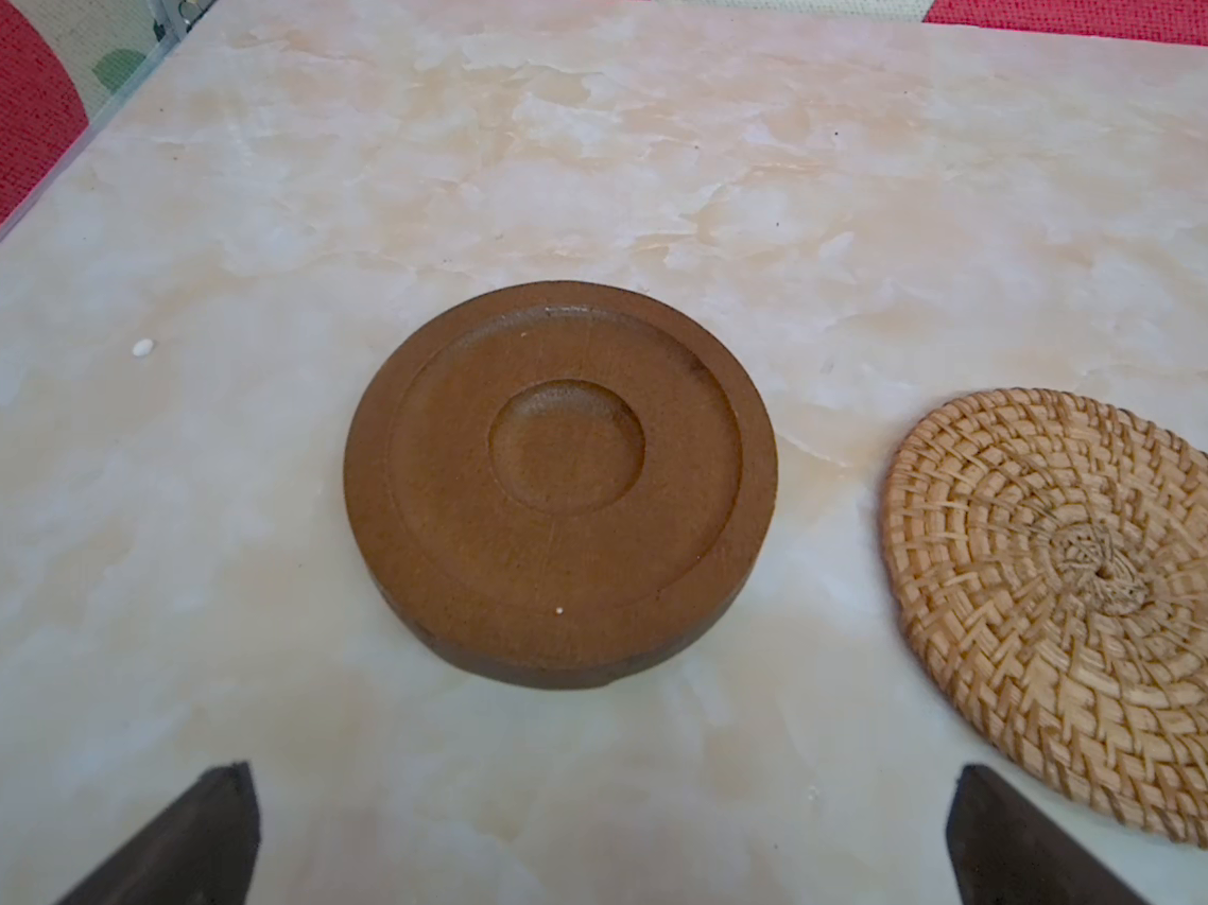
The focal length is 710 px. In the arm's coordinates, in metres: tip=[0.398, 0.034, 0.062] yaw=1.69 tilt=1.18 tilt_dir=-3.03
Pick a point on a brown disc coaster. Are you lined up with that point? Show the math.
Brown disc coaster: at (562, 481)
Spot straight below the gripper: (590, 878)
Gap right in the image ≈ -0.008 m
Gap up in the image ≈ 0.079 m
Image right, in the arm's axes = (cos(yaw), sin(yaw)) = (cos(1.69), sin(1.69)) = (-0.119, 0.993)
Image up, in the arm's axes = (-sin(yaw), cos(yaw)) = (-0.993, -0.119)
Move = gap right × image right + gap up × image up = -0.008 × (-0.119, 0.993) + 0.079 × (-0.993, -0.119) = (-0.077, -0.017) m
Goal = tip + move = (0.398, 0.034) + (-0.077, -0.017) = (0.321, 0.017) m
Distance to move = √((-0.077)² + (-0.017)²) = 0.079 m
Lined up (within 0.02 m)? 0.079 ≥ 0.02, so no
